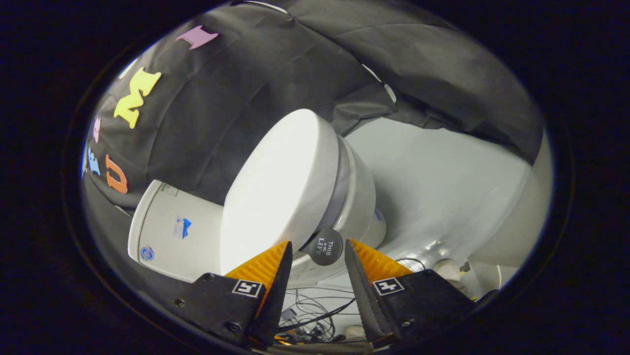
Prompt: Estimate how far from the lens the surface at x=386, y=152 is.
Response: about 675 mm

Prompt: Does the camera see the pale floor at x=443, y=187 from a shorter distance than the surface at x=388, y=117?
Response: yes

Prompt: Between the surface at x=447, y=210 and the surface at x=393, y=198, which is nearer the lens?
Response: the surface at x=447, y=210

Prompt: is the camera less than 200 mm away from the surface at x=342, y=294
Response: no

